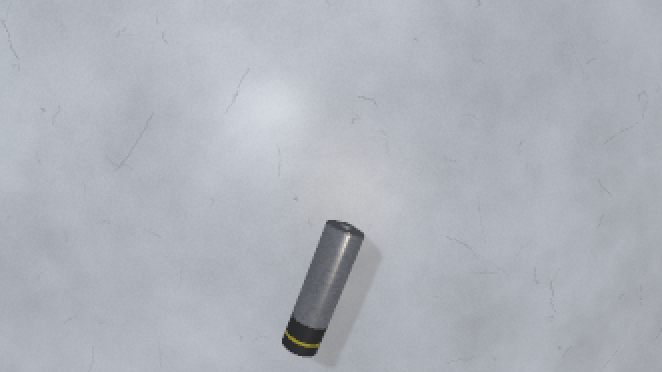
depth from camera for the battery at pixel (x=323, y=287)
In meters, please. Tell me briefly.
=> About 0.167 metres from the camera.
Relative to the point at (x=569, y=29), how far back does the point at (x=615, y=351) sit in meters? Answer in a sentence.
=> It's 0.041 metres farther away.
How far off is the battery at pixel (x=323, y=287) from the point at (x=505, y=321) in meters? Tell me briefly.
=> Just about 0.087 metres.
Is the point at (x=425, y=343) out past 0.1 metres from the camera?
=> Yes.
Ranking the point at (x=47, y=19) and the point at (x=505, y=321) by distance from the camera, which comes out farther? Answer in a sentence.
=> The point at (x=505, y=321) is more distant.
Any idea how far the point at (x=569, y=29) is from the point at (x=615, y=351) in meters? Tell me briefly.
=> roughly 0.156 metres
